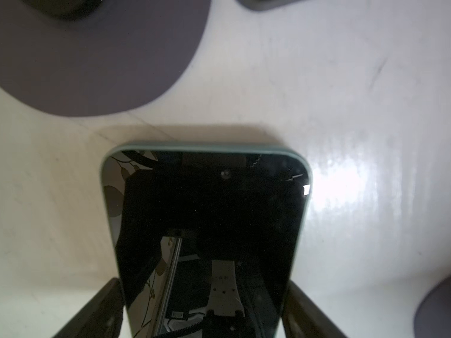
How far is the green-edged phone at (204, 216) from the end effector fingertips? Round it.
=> The green-edged phone at (204, 216) is 4 cm away.
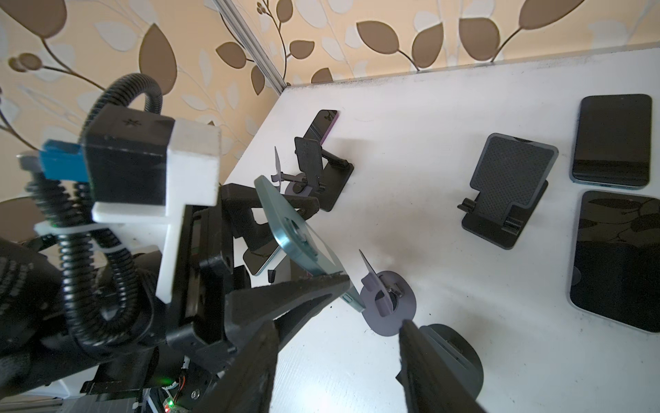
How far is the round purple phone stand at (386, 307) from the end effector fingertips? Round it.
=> The round purple phone stand at (386, 307) is 27 cm away.
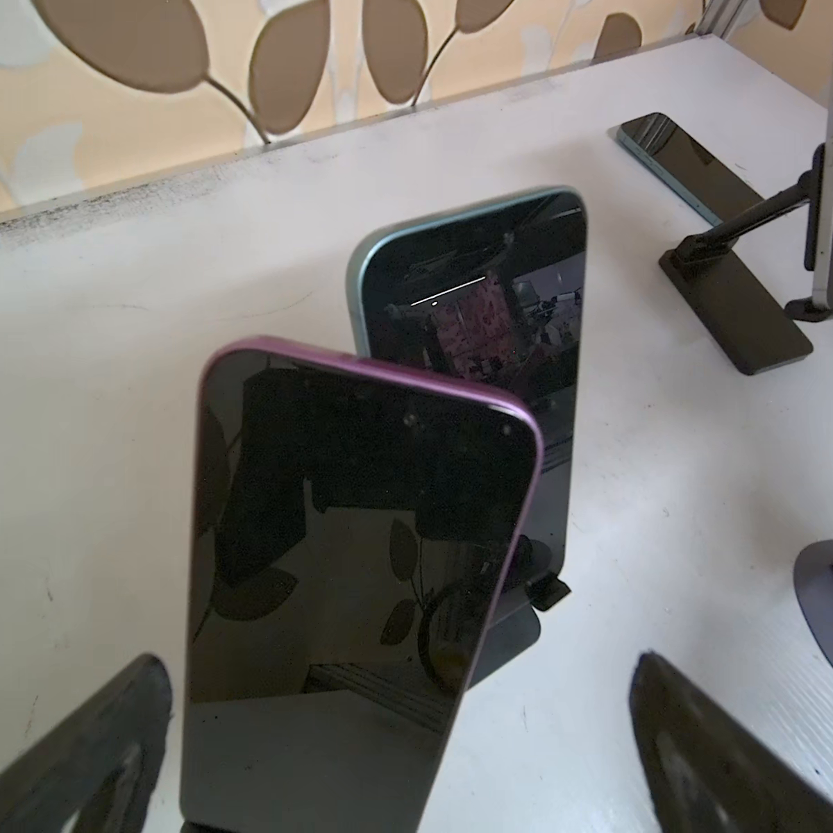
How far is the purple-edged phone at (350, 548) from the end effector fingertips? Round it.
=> The purple-edged phone at (350, 548) is 3 cm away.
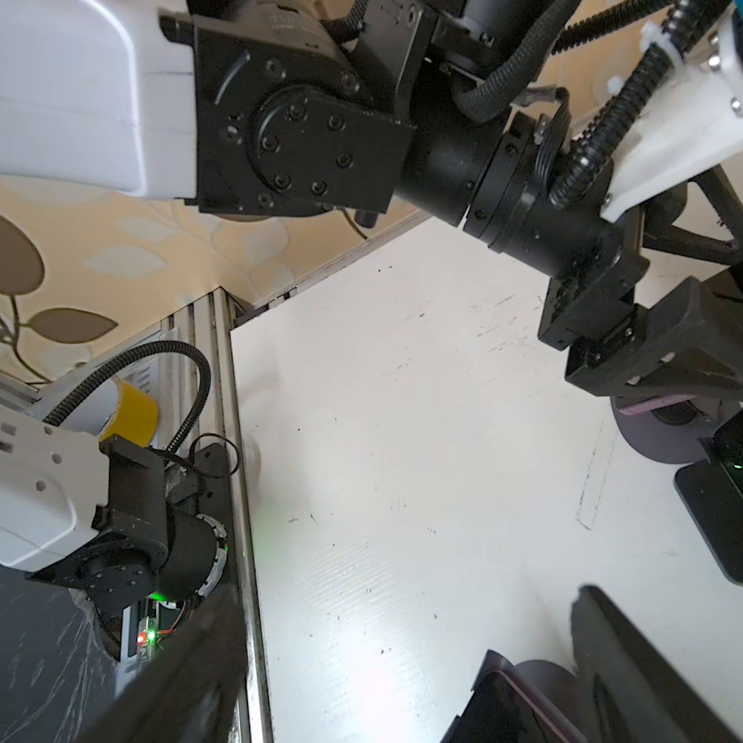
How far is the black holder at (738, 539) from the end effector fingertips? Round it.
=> The black holder at (738, 539) is 29 cm away.
